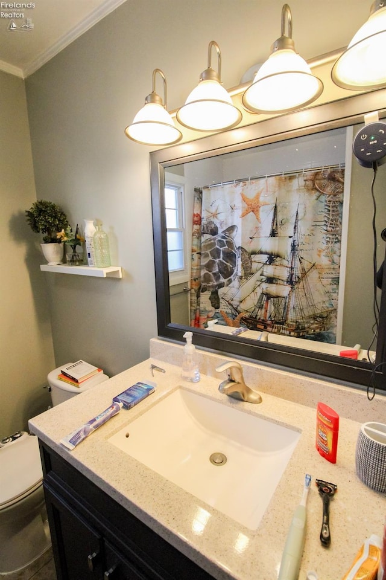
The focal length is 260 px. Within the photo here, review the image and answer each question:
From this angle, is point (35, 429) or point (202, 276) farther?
point (202, 276)

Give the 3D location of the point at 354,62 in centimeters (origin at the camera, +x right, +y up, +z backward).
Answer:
(37, 51, -59)

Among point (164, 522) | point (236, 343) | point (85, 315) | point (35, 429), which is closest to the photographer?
point (164, 522)

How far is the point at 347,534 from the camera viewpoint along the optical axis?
482mm

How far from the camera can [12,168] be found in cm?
164

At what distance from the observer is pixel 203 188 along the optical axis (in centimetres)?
104

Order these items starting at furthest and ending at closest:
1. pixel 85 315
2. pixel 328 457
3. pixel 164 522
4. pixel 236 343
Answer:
pixel 85 315 > pixel 236 343 > pixel 328 457 > pixel 164 522

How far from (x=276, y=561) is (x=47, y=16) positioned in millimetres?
2073

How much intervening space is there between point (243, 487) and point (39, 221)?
5.20ft

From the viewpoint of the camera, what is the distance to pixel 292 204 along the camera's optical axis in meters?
0.85

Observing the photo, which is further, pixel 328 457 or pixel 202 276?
pixel 202 276

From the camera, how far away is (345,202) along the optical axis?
759 millimetres

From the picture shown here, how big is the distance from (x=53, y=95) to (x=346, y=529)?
2.15m

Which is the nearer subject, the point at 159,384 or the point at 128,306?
the point at 159,384

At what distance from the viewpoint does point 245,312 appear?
101cm

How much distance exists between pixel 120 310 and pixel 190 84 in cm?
106

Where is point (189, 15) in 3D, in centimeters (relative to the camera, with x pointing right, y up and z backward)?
(-1, 99, -95)

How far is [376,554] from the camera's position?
0.41 metres

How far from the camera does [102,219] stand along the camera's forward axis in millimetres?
1391

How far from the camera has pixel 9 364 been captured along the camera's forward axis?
5.64ft

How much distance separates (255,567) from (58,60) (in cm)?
215

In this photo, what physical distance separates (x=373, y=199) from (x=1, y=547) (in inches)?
81.1

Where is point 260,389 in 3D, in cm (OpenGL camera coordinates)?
(24, -36, -95)
